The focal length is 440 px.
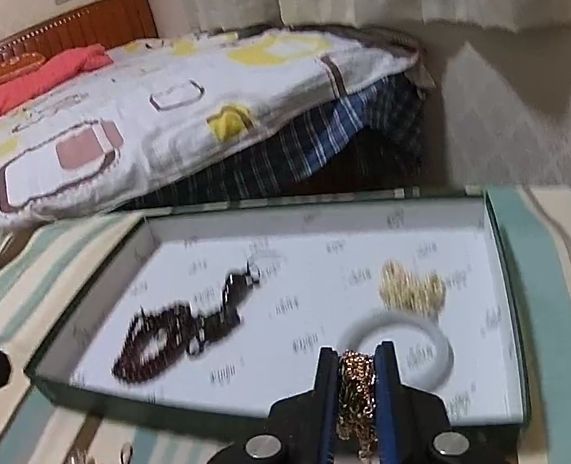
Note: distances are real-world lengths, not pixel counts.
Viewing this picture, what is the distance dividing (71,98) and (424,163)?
1076 mm

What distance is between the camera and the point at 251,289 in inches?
13.59

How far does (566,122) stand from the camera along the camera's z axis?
0.673 meters

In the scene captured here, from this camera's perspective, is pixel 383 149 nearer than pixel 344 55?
No

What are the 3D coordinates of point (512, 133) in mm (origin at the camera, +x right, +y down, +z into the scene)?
(460, -210, 799)

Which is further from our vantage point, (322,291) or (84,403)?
(322,291)

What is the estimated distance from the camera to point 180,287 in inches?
14.64

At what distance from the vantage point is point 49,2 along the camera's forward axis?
6.959 ft

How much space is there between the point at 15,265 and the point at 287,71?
0.625 metres

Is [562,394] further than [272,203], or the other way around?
[272,203]

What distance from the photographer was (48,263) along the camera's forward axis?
466 mm

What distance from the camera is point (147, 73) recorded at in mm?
1172

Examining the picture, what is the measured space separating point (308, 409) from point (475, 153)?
0.958 m

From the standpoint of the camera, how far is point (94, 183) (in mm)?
687

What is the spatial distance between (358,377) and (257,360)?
0.569ft

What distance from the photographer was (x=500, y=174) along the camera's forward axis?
34.56 inches

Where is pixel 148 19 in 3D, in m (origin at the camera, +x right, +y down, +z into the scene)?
(-0.900, -1.327, 2.440)

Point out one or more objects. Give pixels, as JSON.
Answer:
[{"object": "gold chain", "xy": [355, 393]}]
